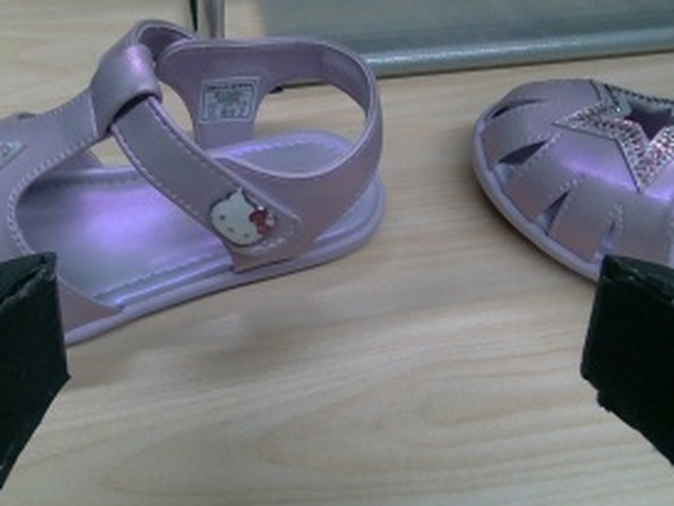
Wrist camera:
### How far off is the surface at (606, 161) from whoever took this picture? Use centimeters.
Looks like 17.9cm.

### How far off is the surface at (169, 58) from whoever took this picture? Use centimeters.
Looks like 15.0cm.

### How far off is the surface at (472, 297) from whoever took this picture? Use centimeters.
Looks like 19.3cm.

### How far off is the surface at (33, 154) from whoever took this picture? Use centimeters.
Looks like 13.1cm.

